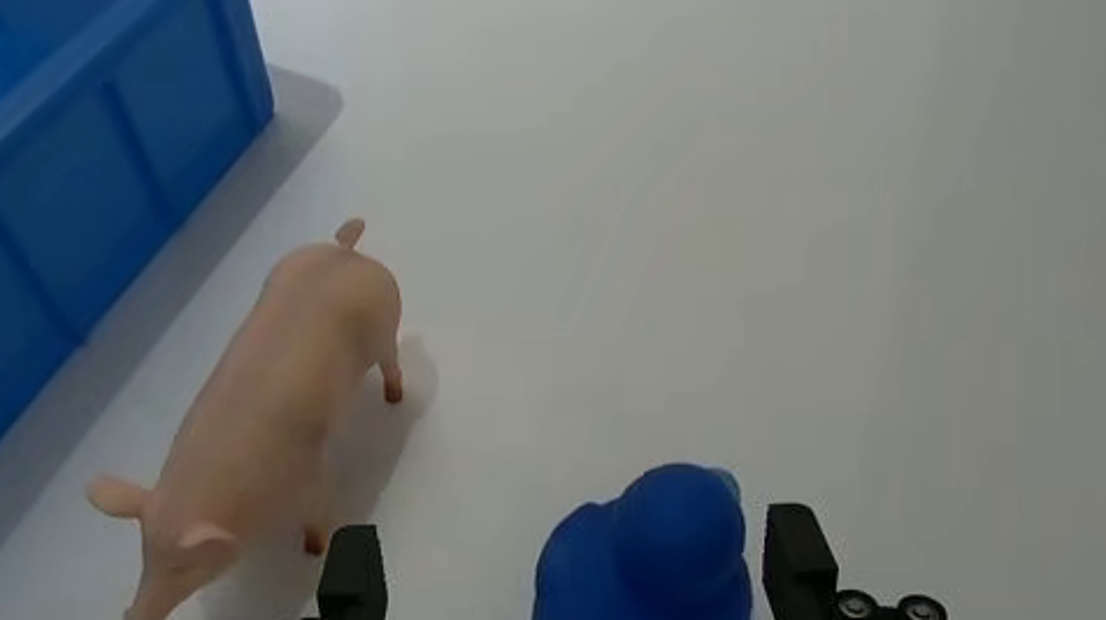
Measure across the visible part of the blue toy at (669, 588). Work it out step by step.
True span ~ 4.3 cm
Endpoints: (535, 604), (750, 579)
Span in pixels = sqrt((750 - 535)**2 + (604 - 579)**2) = 216 px
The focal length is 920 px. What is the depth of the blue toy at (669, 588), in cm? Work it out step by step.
Distance = focal length * true span / span in pixels = 920 * 4.3 / 216 = 18.3 cm
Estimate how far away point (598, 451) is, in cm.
23.1
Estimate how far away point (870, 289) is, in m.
0.264
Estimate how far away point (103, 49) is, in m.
0.219
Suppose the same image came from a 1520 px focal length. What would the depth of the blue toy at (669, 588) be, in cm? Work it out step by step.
Distance = focal length * true span / span in pixels = 1520 * 4.3 / 216 = 30.3 cm
